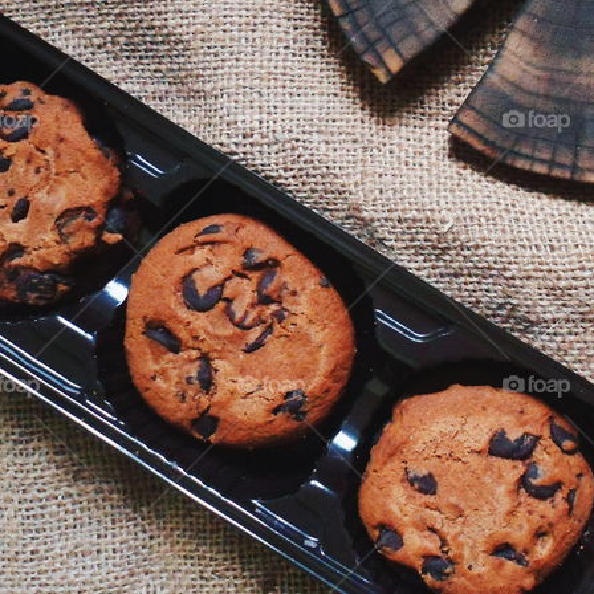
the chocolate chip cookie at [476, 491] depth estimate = 39.6 cm
